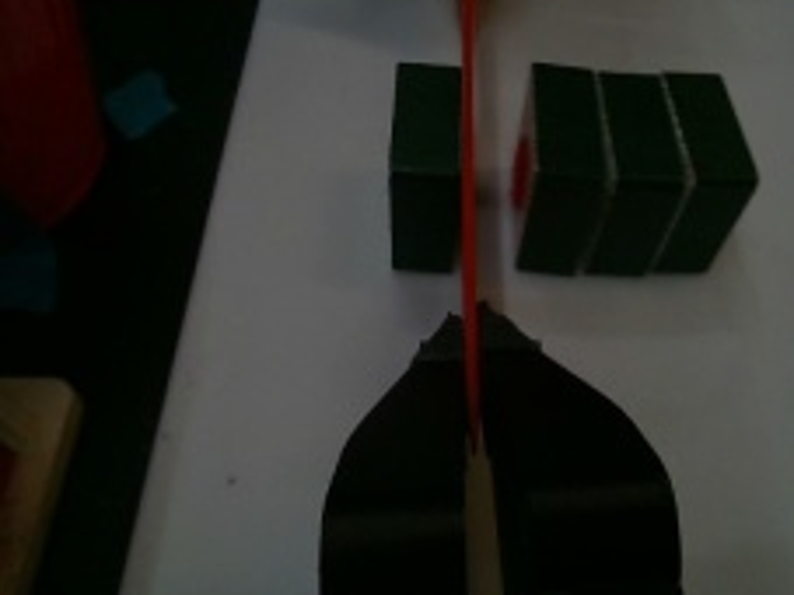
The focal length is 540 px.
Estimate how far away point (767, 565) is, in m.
0.135
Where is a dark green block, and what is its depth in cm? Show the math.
Location: (424, 155)
Endpoints: (390, 168), (459, 168)
Span in the image = 459 − 390 = 69 px
Real span ≈ 1.8 cm
Depth = focal length × real span / span in the image = 540 × 1.8 / 69 = 14.1 cm
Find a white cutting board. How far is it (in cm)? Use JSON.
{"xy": [764, 383], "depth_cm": 15.7}
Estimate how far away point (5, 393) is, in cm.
13.6
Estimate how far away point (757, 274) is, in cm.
17.4
